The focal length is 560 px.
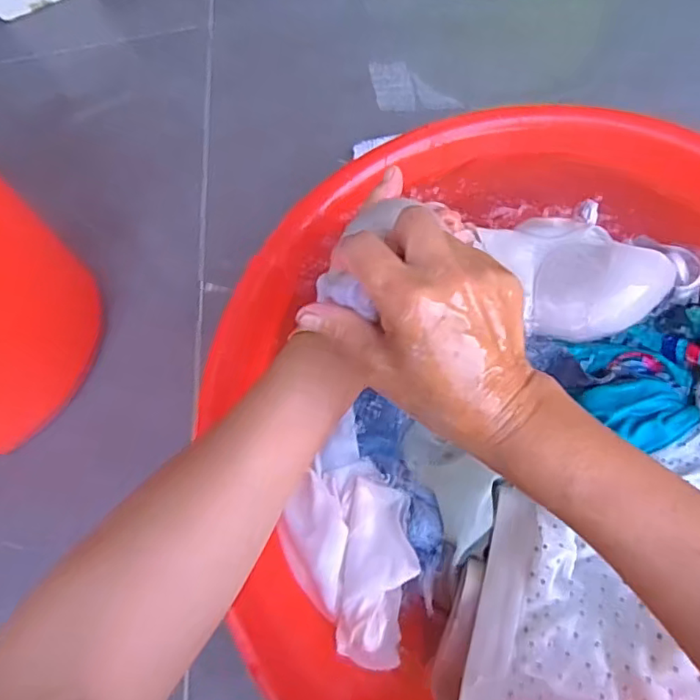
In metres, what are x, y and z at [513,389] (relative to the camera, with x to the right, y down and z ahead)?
(0.081, 0.017, 0.274)

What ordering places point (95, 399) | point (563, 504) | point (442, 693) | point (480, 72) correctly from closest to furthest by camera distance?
point (563, 504) < point (442, 693) < point (95, 399) < point (480, 72)

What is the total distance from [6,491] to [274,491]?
44.0 centimetres

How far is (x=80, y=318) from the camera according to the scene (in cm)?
64.2

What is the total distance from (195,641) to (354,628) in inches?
5.46

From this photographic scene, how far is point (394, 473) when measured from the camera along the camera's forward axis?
43.8cm

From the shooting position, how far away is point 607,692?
0.374 m

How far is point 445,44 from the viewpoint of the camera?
77.8cm

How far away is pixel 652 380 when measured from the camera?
16.83 inches

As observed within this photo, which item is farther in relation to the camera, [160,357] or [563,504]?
[160,357]

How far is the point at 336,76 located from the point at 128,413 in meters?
0.515

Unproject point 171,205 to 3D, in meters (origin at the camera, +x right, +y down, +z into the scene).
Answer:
(-0.215, -0.186, 0.714)

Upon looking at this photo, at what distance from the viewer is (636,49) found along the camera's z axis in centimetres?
72.7

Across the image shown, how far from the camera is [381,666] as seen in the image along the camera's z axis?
0.418 m

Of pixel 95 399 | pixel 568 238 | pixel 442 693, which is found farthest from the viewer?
pixel 95 399

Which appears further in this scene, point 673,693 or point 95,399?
point 95,399

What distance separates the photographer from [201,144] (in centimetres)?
76.6

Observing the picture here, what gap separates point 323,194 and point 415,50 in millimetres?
429

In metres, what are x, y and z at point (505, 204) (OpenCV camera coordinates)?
(0.139, -0.131, 0.473)

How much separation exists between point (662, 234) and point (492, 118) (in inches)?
7.58

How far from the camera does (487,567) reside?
408 millimetres

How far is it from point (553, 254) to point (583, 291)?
4.0cm

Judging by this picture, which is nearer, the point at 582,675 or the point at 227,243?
the point at 582,675
